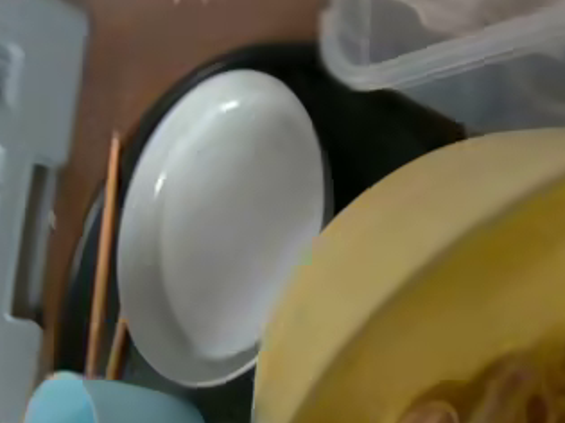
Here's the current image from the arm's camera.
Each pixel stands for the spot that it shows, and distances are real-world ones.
Estimate the distance that separates the spot at column 60, row 400 and the spot at column 431, row 379. Tell me briefly.
23.9 cm or so.
Estimate the distance that separates the spot at column 36, row 321 and the spot at column 314, row 192. Tell me briefly.
34.2 cm or so.
Estimate the distance that separates the spot at column 156, row 285 and the spot at column 275, row 27. Tell me briefly.
18.6 cm or so.
